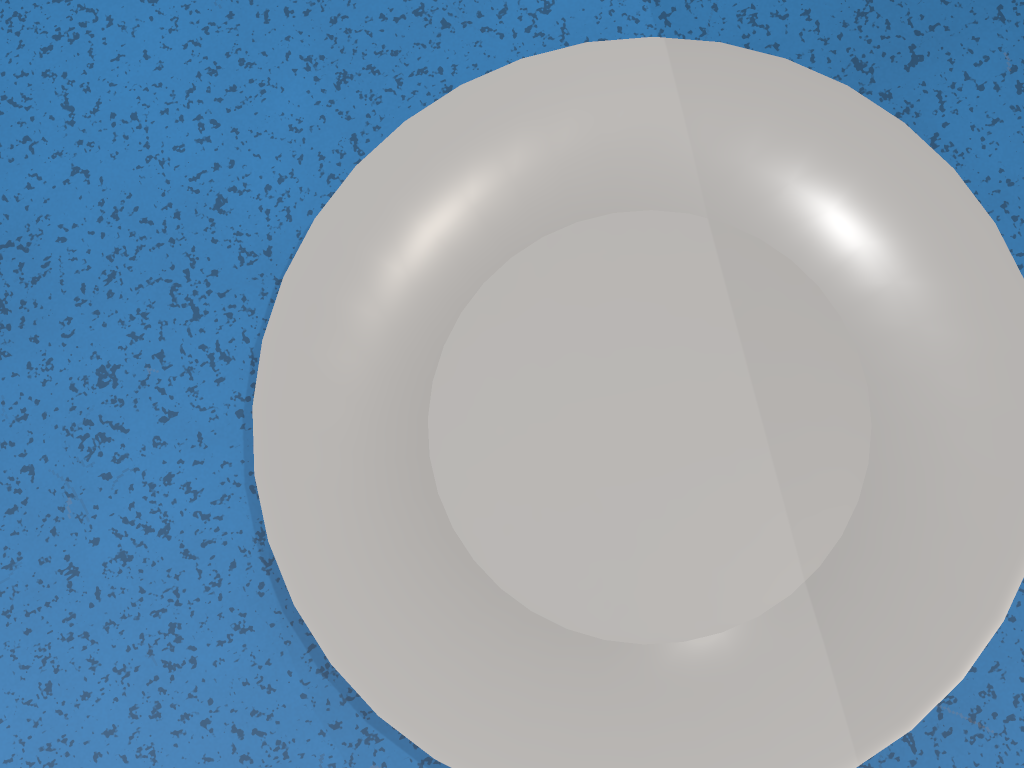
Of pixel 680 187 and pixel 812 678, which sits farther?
pixel 680 187

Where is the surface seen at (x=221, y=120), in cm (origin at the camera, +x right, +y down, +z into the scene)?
(-6.9, -6.3, 48.3)

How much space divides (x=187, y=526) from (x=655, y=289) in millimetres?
119

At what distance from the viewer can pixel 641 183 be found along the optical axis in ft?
1.52

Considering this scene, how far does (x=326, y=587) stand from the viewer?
443 millimetres

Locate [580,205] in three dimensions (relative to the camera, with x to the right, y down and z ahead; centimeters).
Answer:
(1.6, -4.1, 46.6)

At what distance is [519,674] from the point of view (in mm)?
439

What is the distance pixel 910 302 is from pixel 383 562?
13.0 centimetres

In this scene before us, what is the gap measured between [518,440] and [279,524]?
5.7cm

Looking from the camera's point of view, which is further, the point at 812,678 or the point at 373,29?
the point at 373,29

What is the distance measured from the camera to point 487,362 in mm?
461

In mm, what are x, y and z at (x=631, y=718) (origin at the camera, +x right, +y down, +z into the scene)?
(26, 72, 434)

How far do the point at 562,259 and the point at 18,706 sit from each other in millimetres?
159

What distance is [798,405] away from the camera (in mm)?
453

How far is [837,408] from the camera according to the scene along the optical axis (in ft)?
1.48

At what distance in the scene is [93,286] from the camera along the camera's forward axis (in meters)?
0.48

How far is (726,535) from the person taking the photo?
0.45m

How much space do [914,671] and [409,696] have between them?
0.11m

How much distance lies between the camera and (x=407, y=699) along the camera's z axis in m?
0.44

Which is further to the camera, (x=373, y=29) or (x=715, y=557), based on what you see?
(x=373, y=29)

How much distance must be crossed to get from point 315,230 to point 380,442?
0.166 ft
